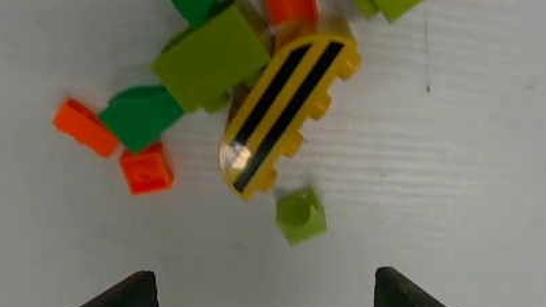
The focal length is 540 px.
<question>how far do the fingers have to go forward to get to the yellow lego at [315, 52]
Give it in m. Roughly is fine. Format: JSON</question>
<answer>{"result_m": 0.06}</answer>
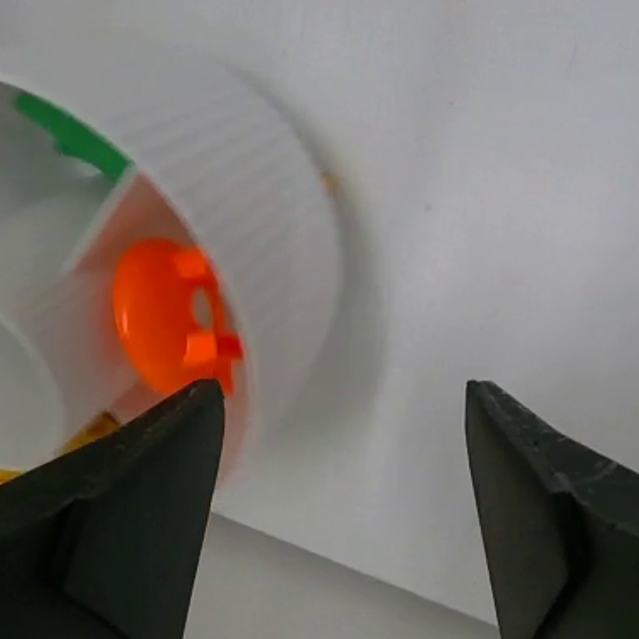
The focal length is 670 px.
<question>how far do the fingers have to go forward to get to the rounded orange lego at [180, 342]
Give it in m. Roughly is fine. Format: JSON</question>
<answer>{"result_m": 0.05}</answer>
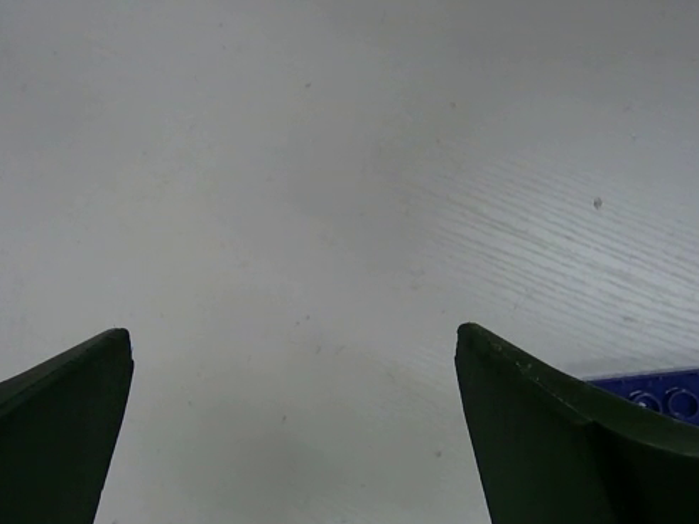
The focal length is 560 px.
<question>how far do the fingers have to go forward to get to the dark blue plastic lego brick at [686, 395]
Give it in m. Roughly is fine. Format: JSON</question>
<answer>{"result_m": 0.04}</answer>
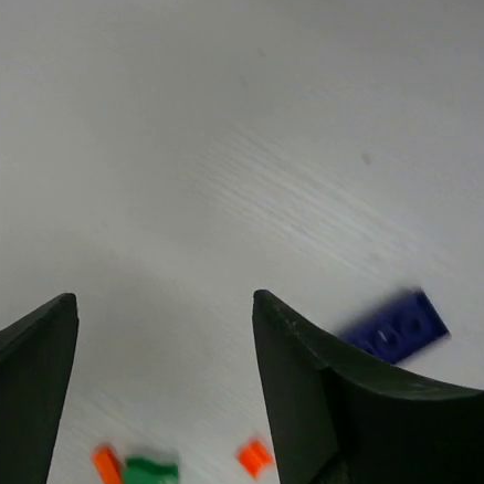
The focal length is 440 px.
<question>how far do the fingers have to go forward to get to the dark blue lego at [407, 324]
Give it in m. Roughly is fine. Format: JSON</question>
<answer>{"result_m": 0.04}</answer>
